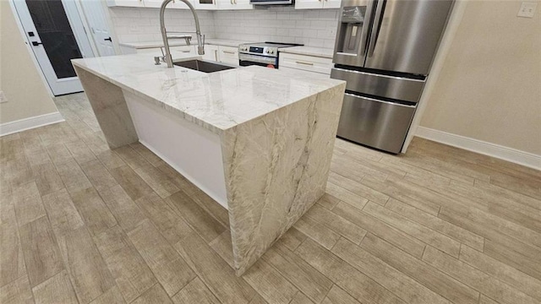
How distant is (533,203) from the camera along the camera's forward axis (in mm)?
1754

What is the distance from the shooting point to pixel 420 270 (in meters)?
1.26

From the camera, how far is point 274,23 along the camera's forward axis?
3.47m

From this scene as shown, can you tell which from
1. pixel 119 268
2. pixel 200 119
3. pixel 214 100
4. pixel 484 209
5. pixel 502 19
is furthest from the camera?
pixel 502 19

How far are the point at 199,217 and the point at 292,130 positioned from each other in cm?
95

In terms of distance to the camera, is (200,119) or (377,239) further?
(377,239)

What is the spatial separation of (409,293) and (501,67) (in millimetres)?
2313

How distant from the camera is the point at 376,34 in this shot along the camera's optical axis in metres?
1.97

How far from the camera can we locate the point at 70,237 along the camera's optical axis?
55.4 inches

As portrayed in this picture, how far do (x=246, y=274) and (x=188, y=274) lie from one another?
1.04 ft

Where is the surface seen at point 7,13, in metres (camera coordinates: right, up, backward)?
(-2.70, 1.42, -2.30)

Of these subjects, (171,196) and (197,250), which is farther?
(171,196)

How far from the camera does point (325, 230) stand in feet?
4.90

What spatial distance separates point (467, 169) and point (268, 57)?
254 centimetres

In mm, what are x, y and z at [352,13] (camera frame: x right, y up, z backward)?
(739, 1251, -2035)

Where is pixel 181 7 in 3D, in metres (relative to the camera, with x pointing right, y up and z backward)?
(-1.43, 2.33, -3.61)

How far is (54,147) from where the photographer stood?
2.40m

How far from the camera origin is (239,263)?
1.16 meters

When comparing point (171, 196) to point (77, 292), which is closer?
point (77, 292)

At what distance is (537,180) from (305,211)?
2.20m

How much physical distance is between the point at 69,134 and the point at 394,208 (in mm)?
3506

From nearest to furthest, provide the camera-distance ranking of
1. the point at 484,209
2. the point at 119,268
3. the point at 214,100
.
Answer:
the point at 214,100 < the point at 119,268 < the point at 484,209

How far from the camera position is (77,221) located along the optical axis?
1521 millimetres
